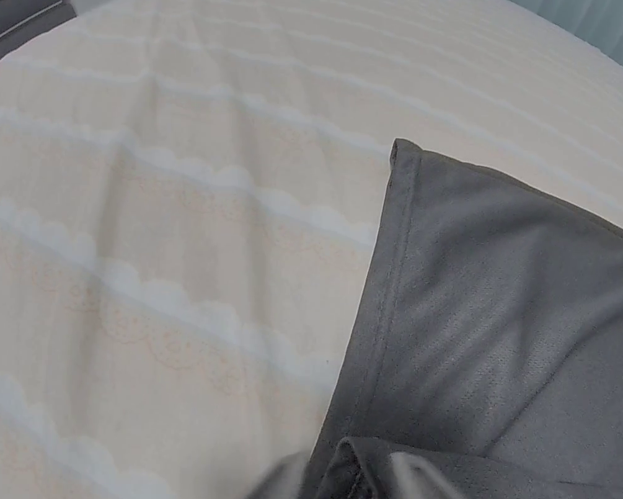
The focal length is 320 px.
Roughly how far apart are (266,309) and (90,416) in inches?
3.51

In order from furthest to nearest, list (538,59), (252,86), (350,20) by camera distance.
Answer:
1. (538,59)
2. (350,20)
3. (252,86)

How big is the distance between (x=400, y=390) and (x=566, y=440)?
9.0 cm

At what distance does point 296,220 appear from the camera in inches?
6.77

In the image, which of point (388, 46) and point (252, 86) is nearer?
point (252, 86)

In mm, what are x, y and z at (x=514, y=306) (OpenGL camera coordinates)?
(105, -28, -145)

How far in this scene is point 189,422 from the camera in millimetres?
112

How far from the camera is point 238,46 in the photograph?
28.7 centimetres

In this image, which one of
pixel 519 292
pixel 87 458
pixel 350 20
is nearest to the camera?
pixel 87 458

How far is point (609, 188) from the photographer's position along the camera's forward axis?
9.21 inches

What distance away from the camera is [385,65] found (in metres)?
0.289

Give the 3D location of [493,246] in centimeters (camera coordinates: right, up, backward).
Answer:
(10.3, 0.4, -16.7)

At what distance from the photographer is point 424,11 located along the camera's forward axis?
44.1 centimetres

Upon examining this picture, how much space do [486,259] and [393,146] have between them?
0.320ft

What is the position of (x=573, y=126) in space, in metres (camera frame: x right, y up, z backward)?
(0.292, 0.152, -0.290)

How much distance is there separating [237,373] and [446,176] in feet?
0.543

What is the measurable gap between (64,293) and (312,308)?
0.397 feet

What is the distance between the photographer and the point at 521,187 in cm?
19.8

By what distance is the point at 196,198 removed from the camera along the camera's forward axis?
174 mm

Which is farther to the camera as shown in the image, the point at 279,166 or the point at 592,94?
the point at 592,94

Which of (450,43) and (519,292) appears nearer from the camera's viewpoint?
(519,292)

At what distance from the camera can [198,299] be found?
142 millimetres

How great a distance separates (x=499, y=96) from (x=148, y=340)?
0.372 m
